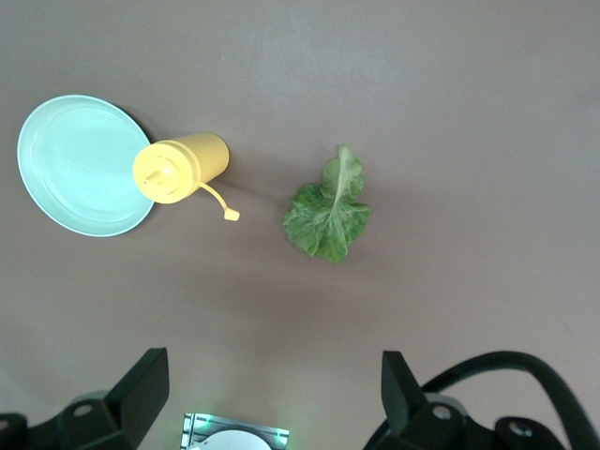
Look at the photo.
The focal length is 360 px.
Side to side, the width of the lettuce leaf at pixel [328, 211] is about 10.6 cm.
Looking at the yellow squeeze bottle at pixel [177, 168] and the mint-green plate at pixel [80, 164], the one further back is the mint-green plate.
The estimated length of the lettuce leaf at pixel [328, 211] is 15.4 cm.
